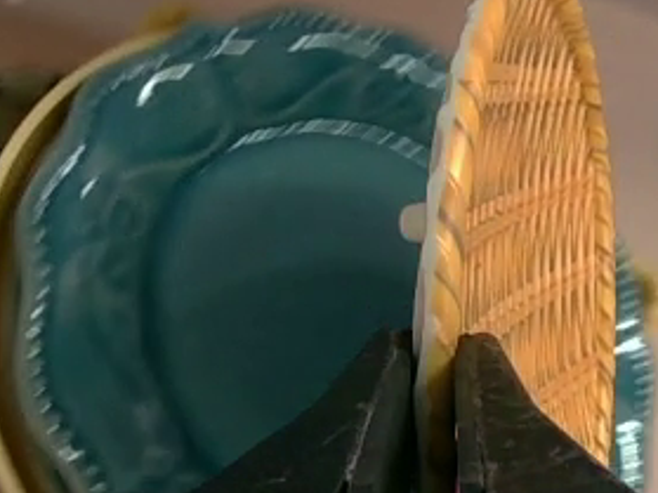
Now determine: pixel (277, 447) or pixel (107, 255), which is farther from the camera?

pixel (107, 255)

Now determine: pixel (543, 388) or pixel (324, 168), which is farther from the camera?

pixel (324, 168)

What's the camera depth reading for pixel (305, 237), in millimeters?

about 281 mm

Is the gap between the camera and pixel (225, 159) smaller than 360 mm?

yep

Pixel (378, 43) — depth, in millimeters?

about 306 mm

